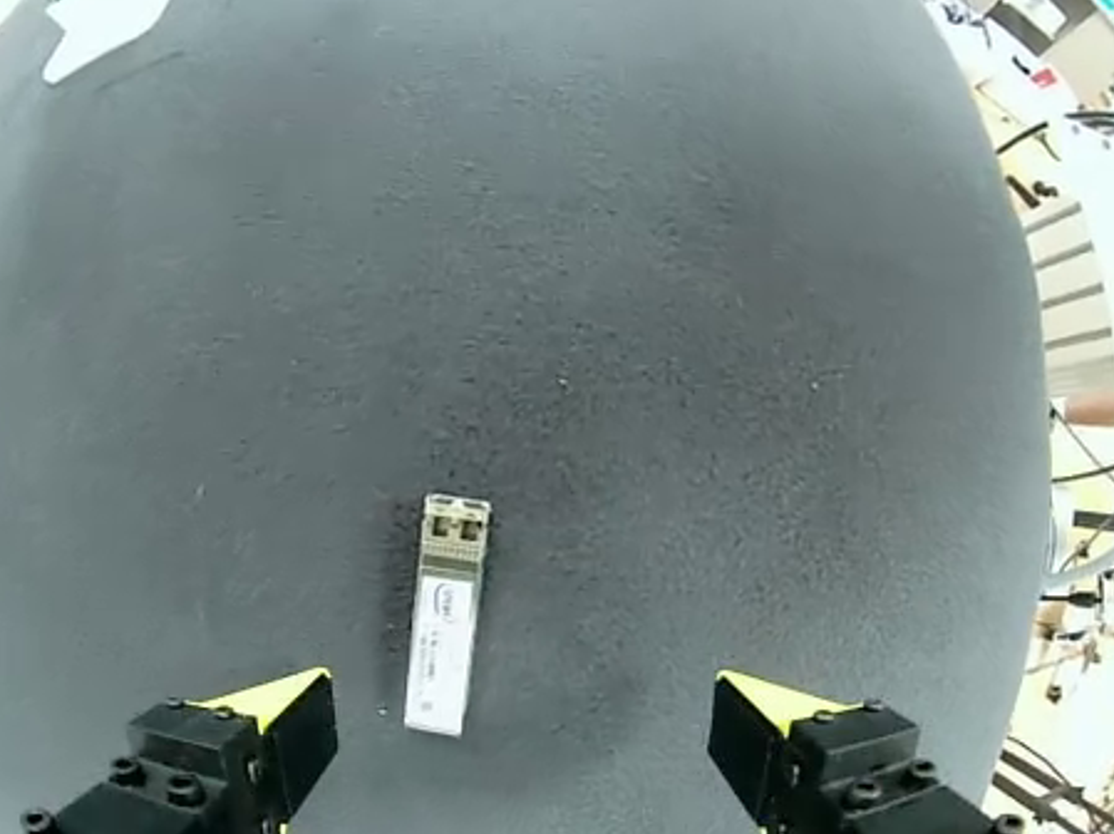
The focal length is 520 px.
(1) How far back from the lens is the module? Roughly is fine.
Solution: Approx. 11 cm
